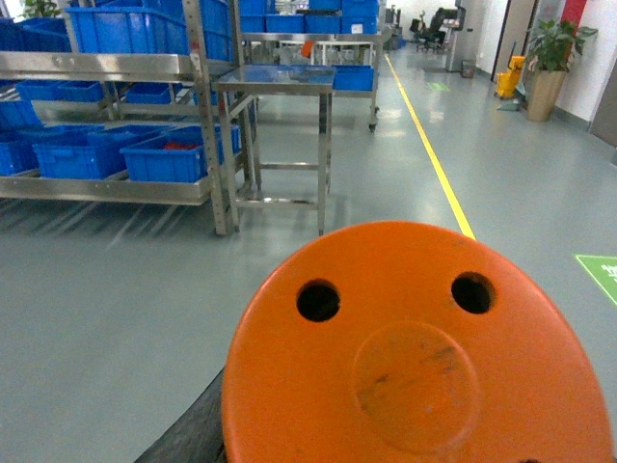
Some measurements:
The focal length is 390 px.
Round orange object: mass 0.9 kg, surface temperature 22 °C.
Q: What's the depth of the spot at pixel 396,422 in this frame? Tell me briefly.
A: Depth: 2.7 inches.
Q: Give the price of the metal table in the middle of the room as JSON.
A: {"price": null, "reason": "The photo does not show what the table cost."}
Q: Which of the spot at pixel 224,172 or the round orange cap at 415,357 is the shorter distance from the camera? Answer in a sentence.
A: It looks like the round orange cap at 415,357 is nearer.
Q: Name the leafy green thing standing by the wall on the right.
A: It is a potted plant.
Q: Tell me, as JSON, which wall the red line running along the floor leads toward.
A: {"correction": "The long line on the floor is yellow, not red.", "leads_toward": "the far end of the room"}
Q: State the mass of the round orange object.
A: 0.9 kg
